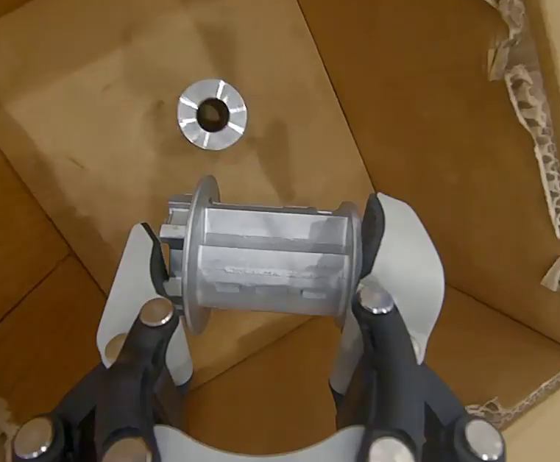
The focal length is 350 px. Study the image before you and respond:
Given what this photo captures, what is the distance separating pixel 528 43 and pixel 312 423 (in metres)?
0.213

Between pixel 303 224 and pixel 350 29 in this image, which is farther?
pixel 350 29

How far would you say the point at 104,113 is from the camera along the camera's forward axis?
23.1 cm

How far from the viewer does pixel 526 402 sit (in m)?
0.171

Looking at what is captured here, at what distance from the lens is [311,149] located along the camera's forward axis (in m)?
0.273

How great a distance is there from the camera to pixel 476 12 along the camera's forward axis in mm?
126

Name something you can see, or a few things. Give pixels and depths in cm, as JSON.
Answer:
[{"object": "flap folds", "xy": [515, 59], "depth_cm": 12.5}]

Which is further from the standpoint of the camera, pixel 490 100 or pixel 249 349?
pixel 249 349

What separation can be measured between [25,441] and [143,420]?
27 millimetres

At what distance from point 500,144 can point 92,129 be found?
23.6cm

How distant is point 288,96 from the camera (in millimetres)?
258

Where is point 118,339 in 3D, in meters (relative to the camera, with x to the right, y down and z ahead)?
(-0.040, 0.028, 0.088)

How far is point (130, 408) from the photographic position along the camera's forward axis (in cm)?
6.8

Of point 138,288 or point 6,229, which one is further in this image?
point 6,229

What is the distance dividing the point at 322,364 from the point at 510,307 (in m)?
0.123

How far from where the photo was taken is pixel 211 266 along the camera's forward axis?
0.112 m

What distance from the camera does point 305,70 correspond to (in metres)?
0.256

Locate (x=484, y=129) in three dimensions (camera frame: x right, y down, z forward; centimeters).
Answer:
(9.0, -4.2, 15.5)
